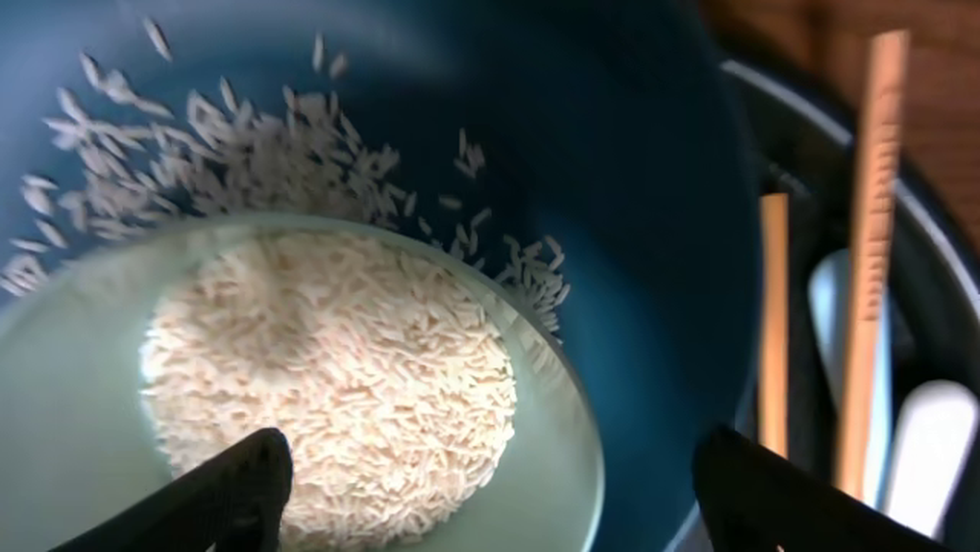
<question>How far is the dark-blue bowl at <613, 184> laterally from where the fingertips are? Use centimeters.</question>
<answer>2.9 right</answer>
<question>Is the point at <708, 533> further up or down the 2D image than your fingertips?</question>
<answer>down</answer>
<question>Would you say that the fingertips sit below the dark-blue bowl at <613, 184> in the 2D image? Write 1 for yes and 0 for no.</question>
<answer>1</answer>
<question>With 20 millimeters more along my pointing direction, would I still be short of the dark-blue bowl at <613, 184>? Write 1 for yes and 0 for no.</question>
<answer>1</answer>
